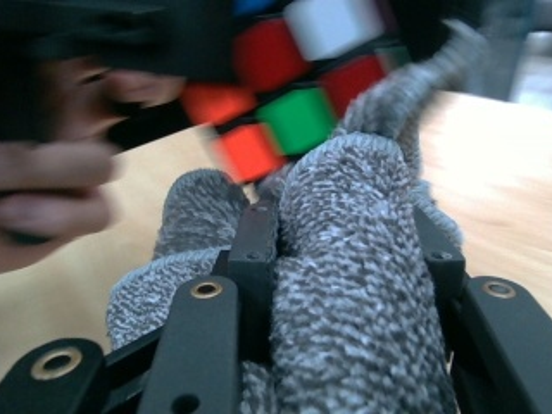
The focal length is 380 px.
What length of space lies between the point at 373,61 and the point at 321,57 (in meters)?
0.019

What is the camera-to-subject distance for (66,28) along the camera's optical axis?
0.095m

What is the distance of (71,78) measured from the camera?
0.163m

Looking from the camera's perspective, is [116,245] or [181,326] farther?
[116,245]

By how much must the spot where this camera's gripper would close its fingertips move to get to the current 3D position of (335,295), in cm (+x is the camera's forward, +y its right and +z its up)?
(-4.8, -0.6, -0.9)

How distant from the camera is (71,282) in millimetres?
283

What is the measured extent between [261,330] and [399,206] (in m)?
0.038

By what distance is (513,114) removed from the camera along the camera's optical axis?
17.10 inches

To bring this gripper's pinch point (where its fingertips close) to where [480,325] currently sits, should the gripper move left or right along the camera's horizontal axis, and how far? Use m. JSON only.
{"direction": "right", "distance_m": 0.019}

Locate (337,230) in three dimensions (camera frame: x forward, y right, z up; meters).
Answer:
(0.072, 0.012, -0.005)

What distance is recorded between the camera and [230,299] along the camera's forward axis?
6.8 cm

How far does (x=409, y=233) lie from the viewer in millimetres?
73

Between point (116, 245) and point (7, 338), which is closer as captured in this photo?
point (7, 338)

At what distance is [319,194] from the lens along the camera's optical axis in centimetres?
8.0

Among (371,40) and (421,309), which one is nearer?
(421,309)

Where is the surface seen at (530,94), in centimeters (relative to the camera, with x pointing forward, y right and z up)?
(200.2, 142.8, 63.5)

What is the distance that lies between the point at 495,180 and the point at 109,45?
336 millimetres

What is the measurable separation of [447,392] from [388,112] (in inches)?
2.66

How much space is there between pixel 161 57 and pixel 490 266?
24.4 cm

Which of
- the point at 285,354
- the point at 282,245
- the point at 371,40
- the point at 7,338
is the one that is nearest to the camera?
the point at 285,354

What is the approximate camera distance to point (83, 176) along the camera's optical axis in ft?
0.536

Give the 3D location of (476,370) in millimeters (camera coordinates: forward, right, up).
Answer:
(64, 35, -29)

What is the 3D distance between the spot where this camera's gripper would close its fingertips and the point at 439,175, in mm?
276

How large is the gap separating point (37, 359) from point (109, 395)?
0.50 inches

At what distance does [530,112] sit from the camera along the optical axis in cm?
43.2

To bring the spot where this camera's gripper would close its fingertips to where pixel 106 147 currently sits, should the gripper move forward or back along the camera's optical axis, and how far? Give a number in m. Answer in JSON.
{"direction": "forward", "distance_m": 0.062}

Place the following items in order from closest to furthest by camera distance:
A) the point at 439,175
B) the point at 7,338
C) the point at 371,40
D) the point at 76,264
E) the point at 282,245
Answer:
the point at 282,245 → the point at 371,40 → the point at 7,338 → the point at 76,264 → the point at 439,175
